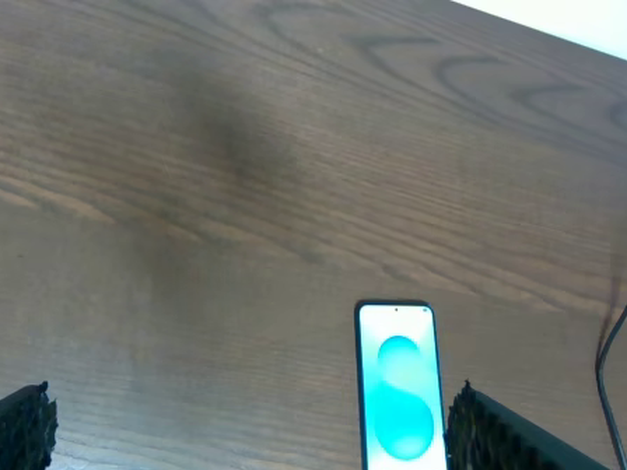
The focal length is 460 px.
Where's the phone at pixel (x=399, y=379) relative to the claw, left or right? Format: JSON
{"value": "right"}
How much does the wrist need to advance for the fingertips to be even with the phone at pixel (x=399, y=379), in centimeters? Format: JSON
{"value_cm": 23.2}
